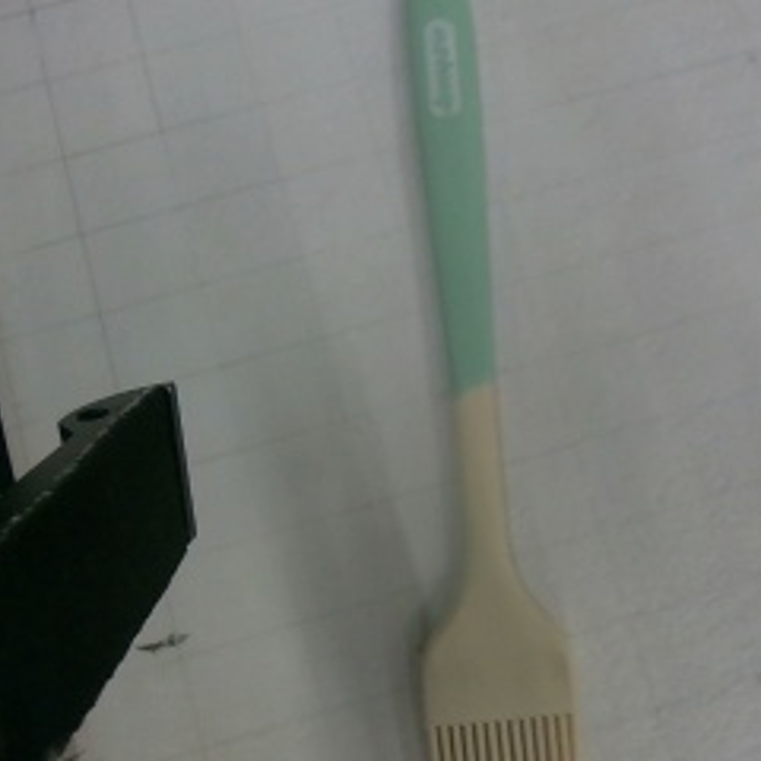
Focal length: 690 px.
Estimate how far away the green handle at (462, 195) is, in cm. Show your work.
Real size ≈ 1.3 cm
Edge pixels: (426, 198), (483, 194)
Apparent size = √((483 - 426)² + (198 - 194)²) = 57 px
Depth = focal length × real size / apparent size = 690 × 1.3 / 57 = 15.7 cm
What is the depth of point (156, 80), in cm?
16.4
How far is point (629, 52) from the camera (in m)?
0.167
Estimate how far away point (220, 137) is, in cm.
16.3
